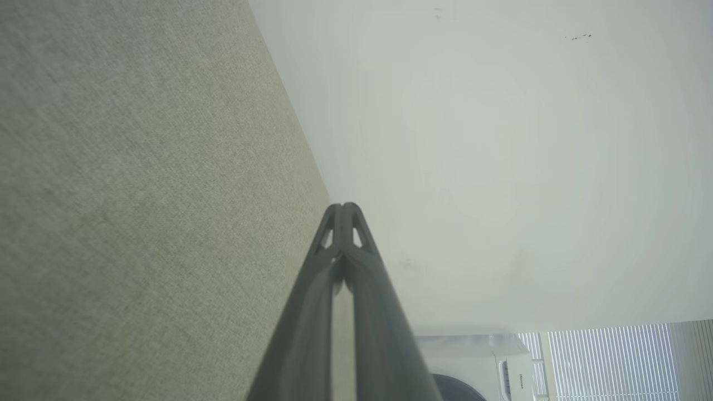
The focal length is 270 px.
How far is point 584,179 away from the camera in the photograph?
0.67 meters

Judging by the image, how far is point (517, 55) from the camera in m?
0.52

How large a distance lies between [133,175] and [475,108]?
1.988 ft

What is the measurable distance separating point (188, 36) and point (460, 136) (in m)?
0.56

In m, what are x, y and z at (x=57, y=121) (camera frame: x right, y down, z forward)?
(-0.134, -0.030, 0.117)

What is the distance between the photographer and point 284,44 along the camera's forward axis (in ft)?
1.80

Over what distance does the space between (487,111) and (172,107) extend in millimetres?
590

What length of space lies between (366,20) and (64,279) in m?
0.55

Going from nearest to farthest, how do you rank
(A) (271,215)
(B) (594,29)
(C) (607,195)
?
(A) (271,215), (B) (594,29), (C) (607,195)

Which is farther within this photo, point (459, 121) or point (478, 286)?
point (478, 286)

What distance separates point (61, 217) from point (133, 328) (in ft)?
0.22

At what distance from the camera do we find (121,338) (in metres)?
0.13

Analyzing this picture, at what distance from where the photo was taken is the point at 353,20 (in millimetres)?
512

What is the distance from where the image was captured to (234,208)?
22.2 centimetres

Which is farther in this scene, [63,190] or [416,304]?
[416,304]

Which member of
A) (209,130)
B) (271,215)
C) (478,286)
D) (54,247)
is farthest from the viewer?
(478,286)

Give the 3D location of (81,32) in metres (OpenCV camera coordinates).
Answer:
(-0.139, -0.079, 0.131)

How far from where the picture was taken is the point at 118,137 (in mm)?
143

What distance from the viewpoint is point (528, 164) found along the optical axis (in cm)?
66.0

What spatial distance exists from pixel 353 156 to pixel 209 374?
21.88 inches

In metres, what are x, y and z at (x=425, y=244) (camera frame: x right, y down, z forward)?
(0.216, 0.169, 0.846)

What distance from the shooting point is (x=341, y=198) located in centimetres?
76.3

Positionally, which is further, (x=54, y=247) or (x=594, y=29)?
(x=594, y=29)
